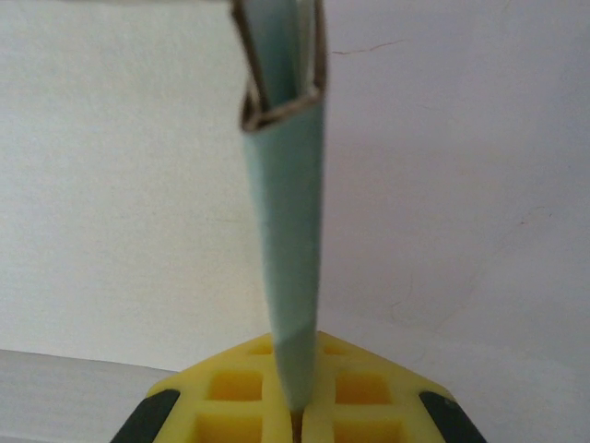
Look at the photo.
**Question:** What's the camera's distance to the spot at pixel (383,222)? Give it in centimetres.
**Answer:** roughly 17.8 cm

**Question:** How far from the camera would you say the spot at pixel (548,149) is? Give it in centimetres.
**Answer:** roughly 18.3 cm

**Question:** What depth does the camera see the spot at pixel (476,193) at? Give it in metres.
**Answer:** roughly 0.177 m

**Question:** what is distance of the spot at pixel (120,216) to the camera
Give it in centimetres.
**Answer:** roughly 21.0 cm

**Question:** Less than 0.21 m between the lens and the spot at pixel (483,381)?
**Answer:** yes

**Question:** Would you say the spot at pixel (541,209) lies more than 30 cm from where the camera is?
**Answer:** no

